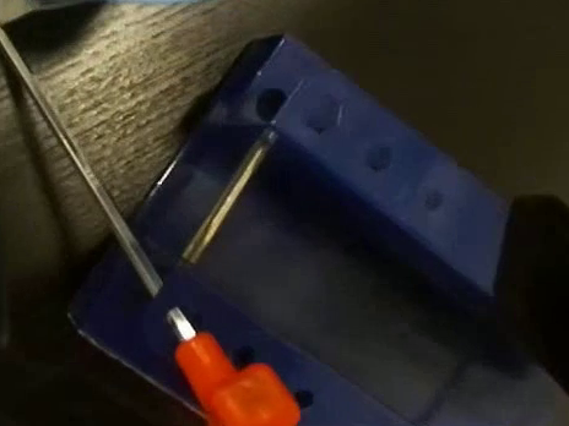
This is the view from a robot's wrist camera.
> What is the distance between the camera and pixel (x=134, y=22)? Reply in plain English.
The z-distance from the camera to pixel (x=134, y=22) is 32cm.
> Judging from the image, how far is pixel (x=341, y=64) from pixel (x=166, y=156)? Reply in plain English.
The real-world distance between pixel (x=341, y=64) and pixel (x=166, y=156) is approximately 8cm.
> How far into the scene is pixel (x=166, y=156), counting from the camera? Reply in plain English.
Pixel (x=166, y=156) sits 33cm from the camera.
> Less than 47cm from the camera: is that where pixel (x=341, y=64) is?
yes
> I want the one farther from the camera, pixel (x=87, y=225) or pixel (x=427, y=394). Reply in plain English.
Out of pixel (x=87, y=225) and pixel (x=427, y=394), the one further from the camera is pixel (x=427, y=394).
